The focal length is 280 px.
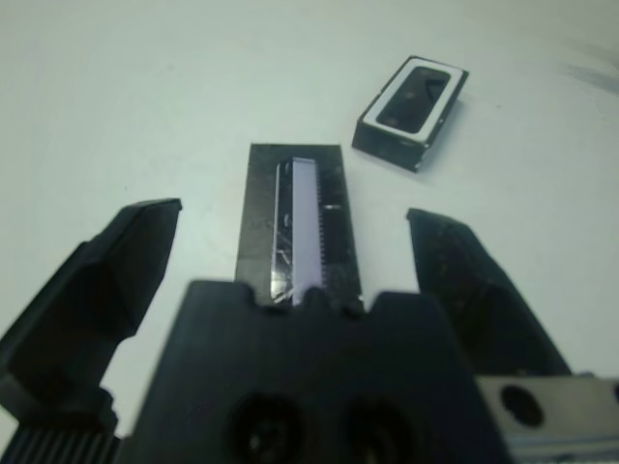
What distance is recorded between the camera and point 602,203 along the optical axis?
0.19 metres

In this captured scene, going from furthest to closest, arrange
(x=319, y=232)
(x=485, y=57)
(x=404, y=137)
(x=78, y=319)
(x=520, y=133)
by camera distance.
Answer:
(x=485, y=57), (x=520, y=133), (x=404, y=137), (x=319, y=232), (x=78, y=319)

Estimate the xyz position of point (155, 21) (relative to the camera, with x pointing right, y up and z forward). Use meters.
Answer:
(-0.160, 0.242, 0.321)

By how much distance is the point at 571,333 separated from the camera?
141 mm

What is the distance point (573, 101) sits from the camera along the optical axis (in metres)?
0.25

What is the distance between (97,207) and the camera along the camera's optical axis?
7.11 inches

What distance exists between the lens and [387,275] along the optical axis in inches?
6.24

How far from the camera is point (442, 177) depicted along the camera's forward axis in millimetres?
199

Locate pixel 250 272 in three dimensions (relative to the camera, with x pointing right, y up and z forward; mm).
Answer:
(-20, -17, 129)

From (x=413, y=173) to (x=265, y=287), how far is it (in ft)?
0.46

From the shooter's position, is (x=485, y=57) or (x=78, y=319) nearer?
(x=78, y=319)

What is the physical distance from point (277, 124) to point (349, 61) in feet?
0.39

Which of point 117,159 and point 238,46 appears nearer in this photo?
point 117,159

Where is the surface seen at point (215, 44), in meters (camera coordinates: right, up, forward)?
(-0.083, 0.195, 0.294)

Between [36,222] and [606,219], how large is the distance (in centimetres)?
36.2

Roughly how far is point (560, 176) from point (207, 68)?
303mm

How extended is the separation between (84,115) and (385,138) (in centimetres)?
23.7

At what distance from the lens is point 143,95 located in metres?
0.24

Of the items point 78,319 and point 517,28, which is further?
point 517,28

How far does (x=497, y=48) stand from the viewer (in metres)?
0.30

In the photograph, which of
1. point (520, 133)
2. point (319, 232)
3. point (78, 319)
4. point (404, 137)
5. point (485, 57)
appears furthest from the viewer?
point (485, 57)

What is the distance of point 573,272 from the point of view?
0.16 meters

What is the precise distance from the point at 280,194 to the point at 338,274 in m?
0.05
